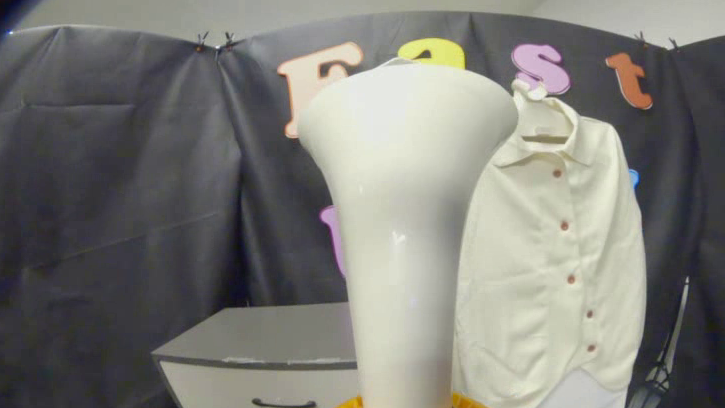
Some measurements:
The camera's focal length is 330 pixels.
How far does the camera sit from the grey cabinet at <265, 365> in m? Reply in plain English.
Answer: From the look of it, the grey cabinet at <265, 365> is 0.421 meters from the camera.
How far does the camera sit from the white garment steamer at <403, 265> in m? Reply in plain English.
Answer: From the look of it, the white garment steamer at <403, 265> is 0.093 meters from the camera.
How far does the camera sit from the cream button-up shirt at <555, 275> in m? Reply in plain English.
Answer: From the look of it, the cream button-up shirt at <555, 275> is 0.446 meters from the camera.
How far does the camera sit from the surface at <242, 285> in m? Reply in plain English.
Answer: From the look of it, the surface at <242, 285> is 0.867 meters from the camera.
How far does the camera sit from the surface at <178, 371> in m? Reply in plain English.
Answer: From the look of it, the surface at <178, 371> is 0.443 meters from the camera.
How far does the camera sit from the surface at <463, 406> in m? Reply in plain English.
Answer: From the look of it, the surface at <463, 406> is 0.098 meters from the camera.
